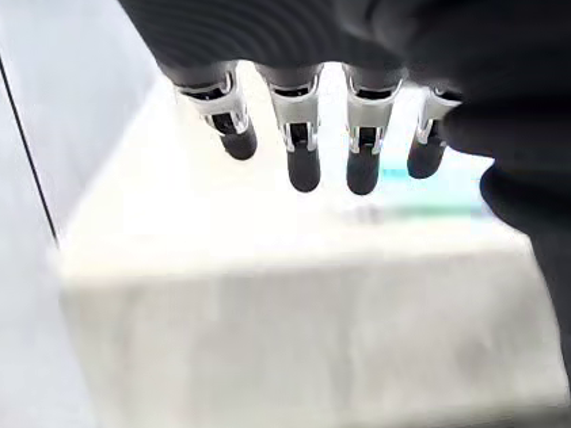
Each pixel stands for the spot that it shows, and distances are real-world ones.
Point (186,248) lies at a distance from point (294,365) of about 6 centimeters.
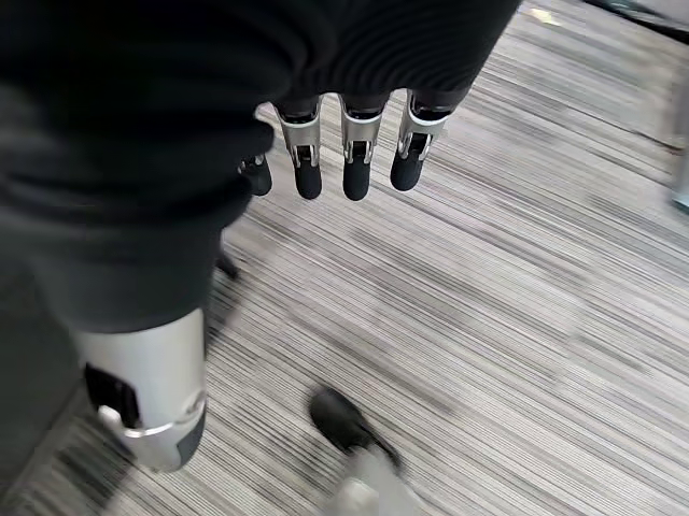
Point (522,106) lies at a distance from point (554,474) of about 72 centimeters.
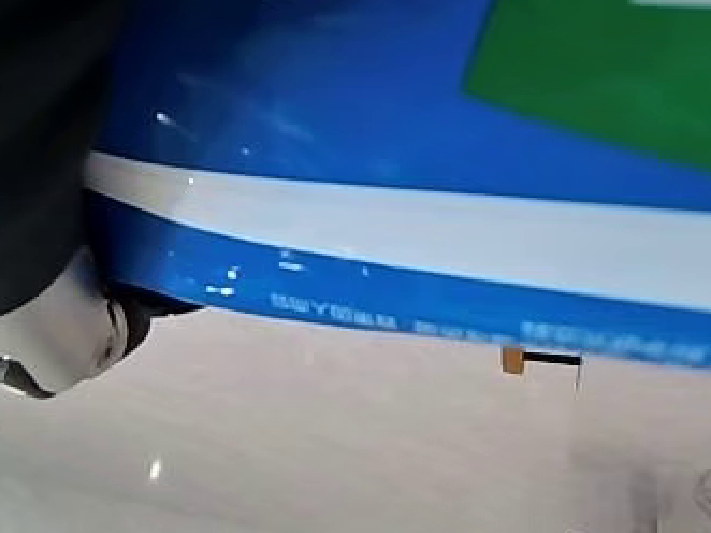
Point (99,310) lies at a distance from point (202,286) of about 3 centimeters.
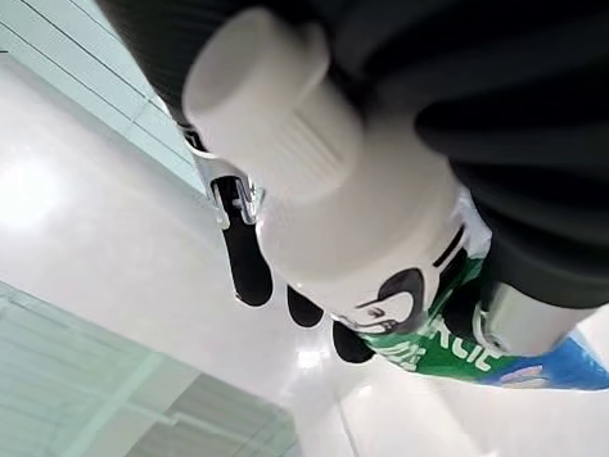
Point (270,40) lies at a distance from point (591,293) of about 7 centimeters.
